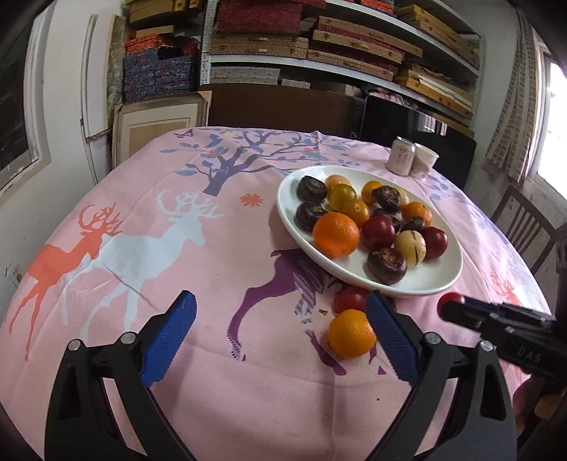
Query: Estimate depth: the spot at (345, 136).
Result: 45.5 inches.
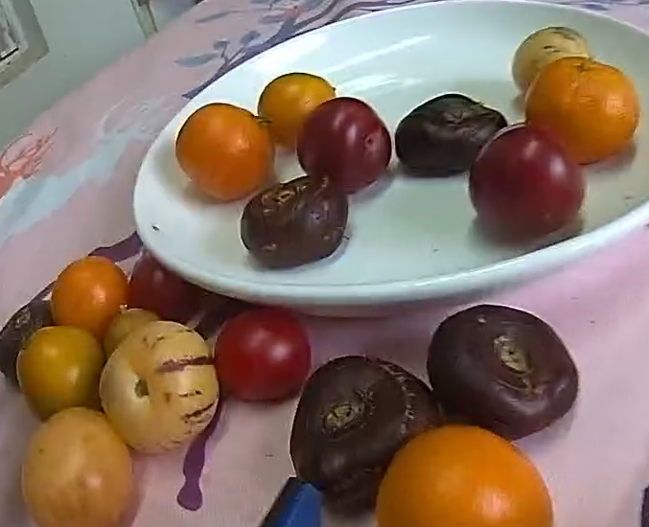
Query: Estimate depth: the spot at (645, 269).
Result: 7.1 inches.
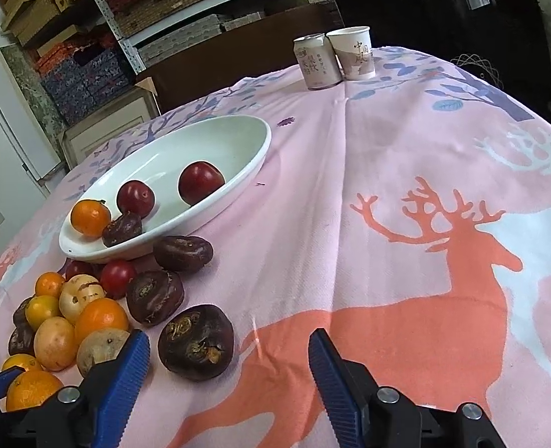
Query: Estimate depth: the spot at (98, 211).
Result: 11.1 inches.
